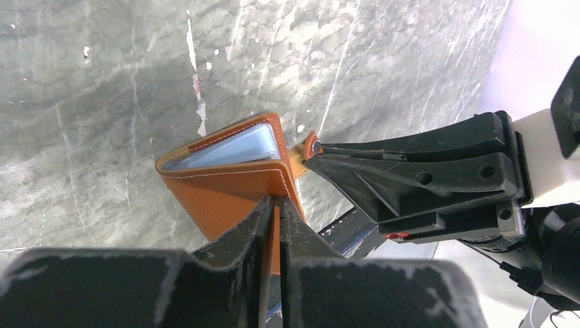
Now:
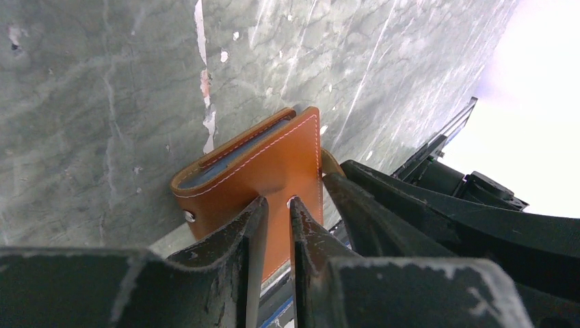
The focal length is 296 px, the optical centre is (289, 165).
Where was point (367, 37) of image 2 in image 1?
[330, 55]
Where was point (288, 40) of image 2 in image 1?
[257, 56]
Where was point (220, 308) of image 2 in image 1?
on the gripper
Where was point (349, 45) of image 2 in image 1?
[313, 60]
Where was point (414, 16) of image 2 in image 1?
[375, 38]
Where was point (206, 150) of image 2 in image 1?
[200, 132]
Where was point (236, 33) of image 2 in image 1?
[217, 51]
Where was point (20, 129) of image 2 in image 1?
[84, 103]
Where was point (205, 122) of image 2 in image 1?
[198, 111]
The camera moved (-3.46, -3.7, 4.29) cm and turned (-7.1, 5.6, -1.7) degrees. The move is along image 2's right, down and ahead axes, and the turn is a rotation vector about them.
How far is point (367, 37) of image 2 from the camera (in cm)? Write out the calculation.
In image 1: (330, 55)
Lens distortion: small
With the camera's turn undone = (330, 55) rotated by (7.1, -5.6, 1.7) degrees = (306, 13)
Shift in x = 306 - 367 = -61 px
Pixels from centre = 306 - 289 = 17 px
Depth = (focal length * move right - pixels from centre * move ahead) / shift = (296 * (-3.46) - 17 * 4.29) / (-61) = (-1024.16 - 72.93) / (-61) = -1097.09 / (-61) = 18.0 cm
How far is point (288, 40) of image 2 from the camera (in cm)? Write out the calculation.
In image 1: (257, 56)
Lens distortion: small
With the camera's turn undone = (257, 56) rotated by (7.1, -5.6, 1.7) degrees = (229, 9)
Shift in x = 229 - 288 = -59 px
Pixels from centre = 229 - 289 = -60 px
Depth = (focal length * move right - pixels from centre * move ahead) / shift = (296 * (-3.46) - (-60) * 4.29) / (-59) = (-1024.16 - (-257.4)) / (-59) = -766.76 / (-59) = 13.0 cm
